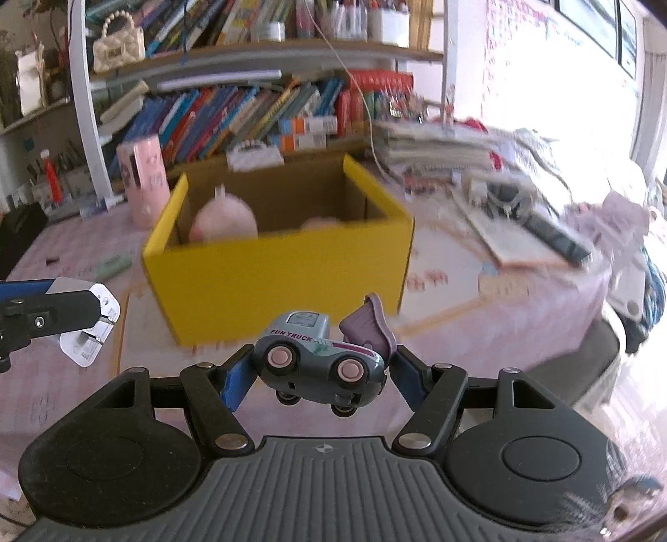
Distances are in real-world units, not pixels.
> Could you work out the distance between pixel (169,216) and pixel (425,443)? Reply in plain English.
Pixel (425,443) lies at a distance from pixel (169,216) of about 327 millimetres.
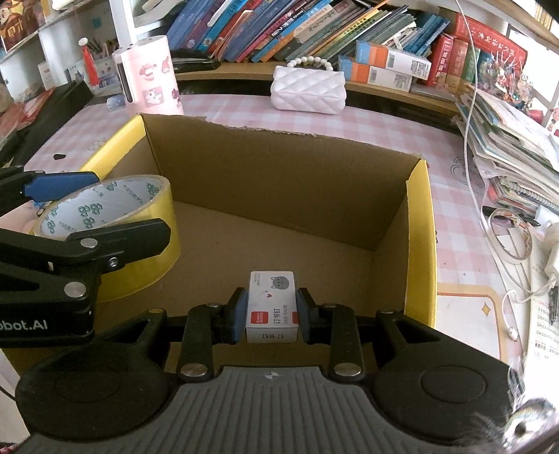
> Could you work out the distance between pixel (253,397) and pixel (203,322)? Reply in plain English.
Pixel (203,322) lies at a distance from pixel (253,397) of about 38 millimetres.
